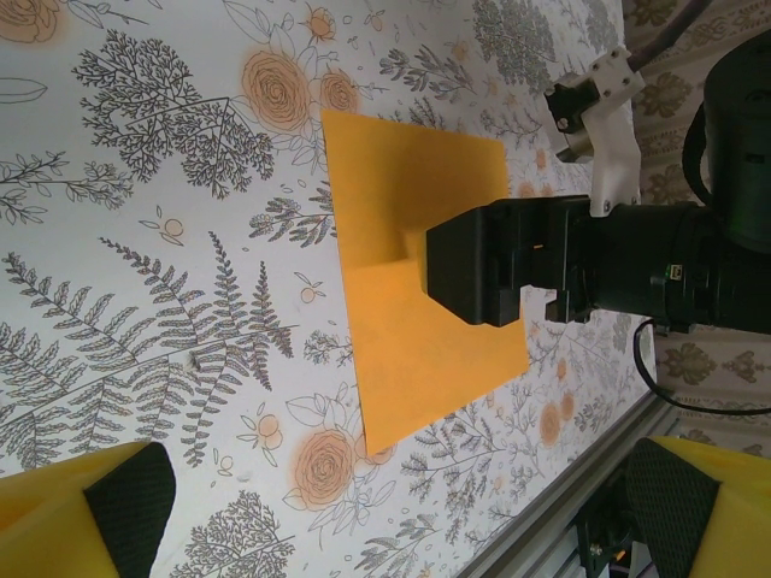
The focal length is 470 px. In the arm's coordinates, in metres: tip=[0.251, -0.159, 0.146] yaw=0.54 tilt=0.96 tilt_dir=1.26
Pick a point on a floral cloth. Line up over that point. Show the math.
Floral cloth: pixel (172, 298)
Spot straight below the gripper: (152, 406)
Gap right in the picture ~ 0.006 m
Gap up in the picture ~ 0.044 m
Picture right, in the arm's axes = (cos(yaw), sin(yaw)) = (cos(0.54), sin(0.54)) = (0.858, 0.514)
Picture up, in the arm's axes = (-sin(yaw), cos(yaw)) = (-0.514, 0.858)
Move = gap right * picture right + gap up * picture up = 0.006 * (0.858, 0.514) + 0.044 * (-0.514, 0.858) = (-0.017, 0.041) m
Goal = tip + move = (0.251, -0.159) + (-0.017, 0.041) = (0.234, -0.118) m
Distance to move = sqrt((-0.017)**2 + 0.041**2) = 0.044 m
Lined up to begin with (within 0.02 m)? 0.044 >= 0.02, so no
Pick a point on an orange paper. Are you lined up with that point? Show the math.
Orange paper: pixel (402, 180)
Spot straight below the gripper: (152, 406)
Gap right in the picture ~ 0.147 m
Gap up in the picture ~ 0.128 m
Picture right, in the arm's axes = (cos(yaw), sin(yaw)) = (cos(0.54), sin(0.54)) = (0.858, 0.514)
Picture up, in the arm's axes = (-sin(yaw), cos(yaw)) = (-0.514, 0.858)
Move = gap right * picture right + gap up * picture up = 0.147 * (0.858, 0.514) + 0.128 * (-0.514, 0.858) = (0.060, 0.185) m
Goal = tip + move = (0.251, -0.159) + (0.060, 0.185) = (0.311, 0.026) m
Distance to move = sqrt(0.060**2 + 0.185**2) = 0.194 m
Lined up (within 0.02 m)? 0.194 >= 0.02, so no
